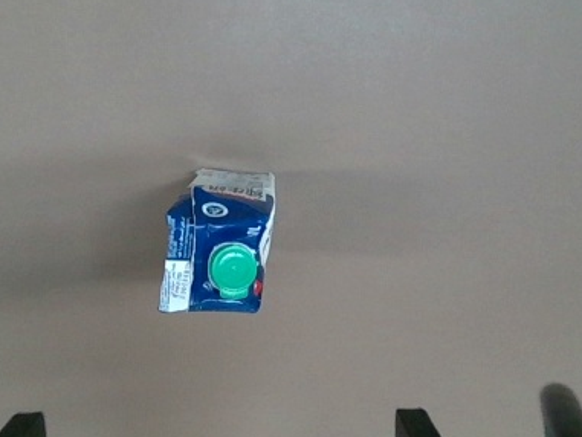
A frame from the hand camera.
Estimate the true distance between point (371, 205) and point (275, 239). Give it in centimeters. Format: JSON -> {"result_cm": 10.2}
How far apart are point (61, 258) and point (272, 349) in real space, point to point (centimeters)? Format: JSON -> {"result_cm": 23.6}
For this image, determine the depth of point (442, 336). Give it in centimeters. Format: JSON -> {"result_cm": 63.7}
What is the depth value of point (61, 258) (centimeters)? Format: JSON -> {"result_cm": 58.7}
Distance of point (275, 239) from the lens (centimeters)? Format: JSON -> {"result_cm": 59.8}
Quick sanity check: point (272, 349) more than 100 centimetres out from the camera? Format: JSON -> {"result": false}
